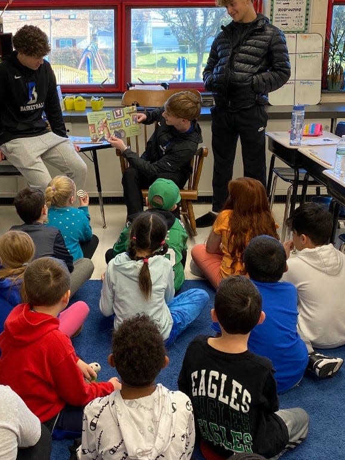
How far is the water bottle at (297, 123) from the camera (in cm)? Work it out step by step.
Endpoints: (298, 105), (295, 145)
Real span ≈ 27.9 cm
Span in the image = sqrt((298 - 295)^2 + (145 - 105)^2) = 40 px
Focal length ≈ 690 px
Distance = focal length * real span / span in the image = 690 * 27.9 / 40 = 481.3 cm
